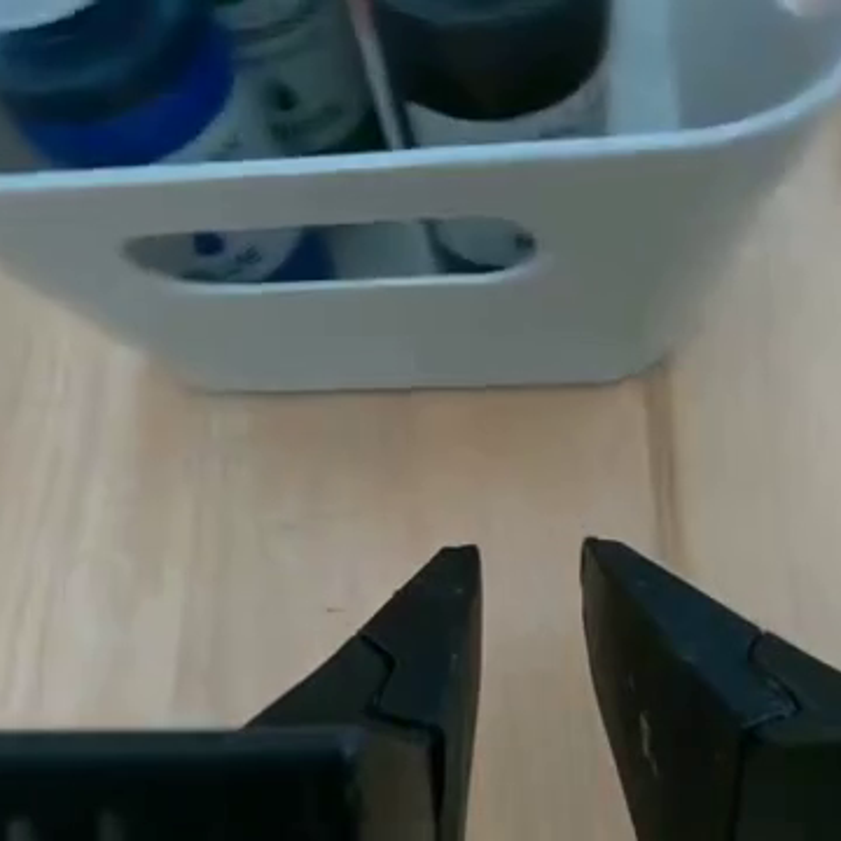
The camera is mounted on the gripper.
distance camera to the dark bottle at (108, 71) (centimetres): 10
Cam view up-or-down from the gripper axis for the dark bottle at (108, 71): up
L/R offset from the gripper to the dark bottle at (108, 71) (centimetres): left 6
